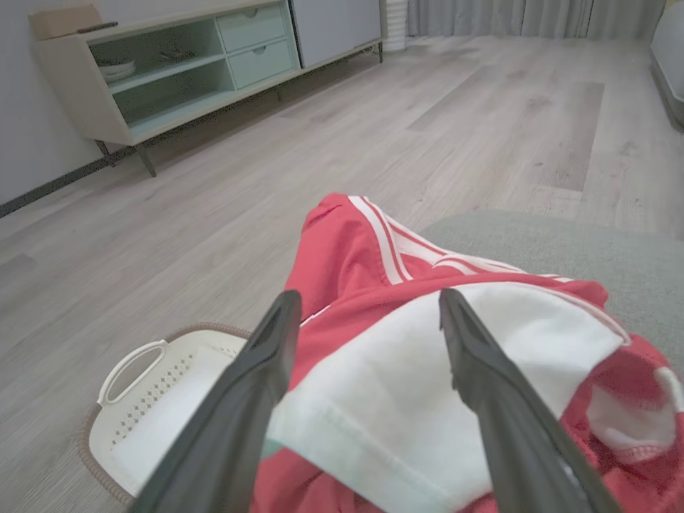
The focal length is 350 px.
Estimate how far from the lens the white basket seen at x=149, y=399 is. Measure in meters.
0.540m.
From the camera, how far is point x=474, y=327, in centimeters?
8.4cm.
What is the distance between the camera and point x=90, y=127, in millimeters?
1424mm.
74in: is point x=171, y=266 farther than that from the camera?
No.
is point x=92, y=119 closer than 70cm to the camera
No.
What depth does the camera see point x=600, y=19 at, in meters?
2.473m.
